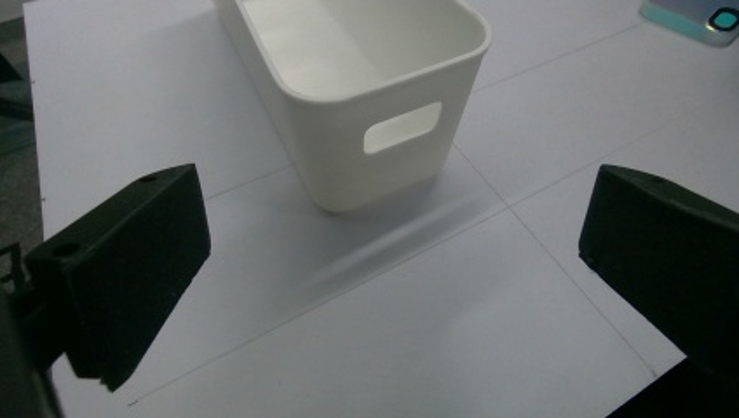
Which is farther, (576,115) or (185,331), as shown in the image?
(576,115)

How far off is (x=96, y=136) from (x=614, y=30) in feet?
1.358

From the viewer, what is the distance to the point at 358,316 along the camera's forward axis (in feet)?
0.635

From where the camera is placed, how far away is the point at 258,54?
0.559 feet

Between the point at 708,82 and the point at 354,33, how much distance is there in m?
0.273

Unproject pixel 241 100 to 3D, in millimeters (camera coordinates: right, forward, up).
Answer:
(-94, 278, 80)

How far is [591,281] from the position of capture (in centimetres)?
20.3

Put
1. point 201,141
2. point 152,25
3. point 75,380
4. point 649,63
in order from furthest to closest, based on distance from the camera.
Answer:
point 152,25 → point 649,63 → point 201,141 → point 75,380

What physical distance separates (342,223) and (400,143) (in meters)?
0.063

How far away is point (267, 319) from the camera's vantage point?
0.192 metres

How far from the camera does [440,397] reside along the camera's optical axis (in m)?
0.173

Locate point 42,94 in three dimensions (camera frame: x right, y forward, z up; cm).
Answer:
(-24.4, 28.0, 8.5)

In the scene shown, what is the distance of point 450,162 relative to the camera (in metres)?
0.246

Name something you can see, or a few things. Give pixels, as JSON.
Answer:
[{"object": "white bin", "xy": [366, 79]}]

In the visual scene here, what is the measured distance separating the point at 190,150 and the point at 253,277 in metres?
0.106

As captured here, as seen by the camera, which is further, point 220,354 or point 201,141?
point 201,141

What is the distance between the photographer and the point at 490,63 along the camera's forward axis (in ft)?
0.979

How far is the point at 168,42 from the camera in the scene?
0.315m
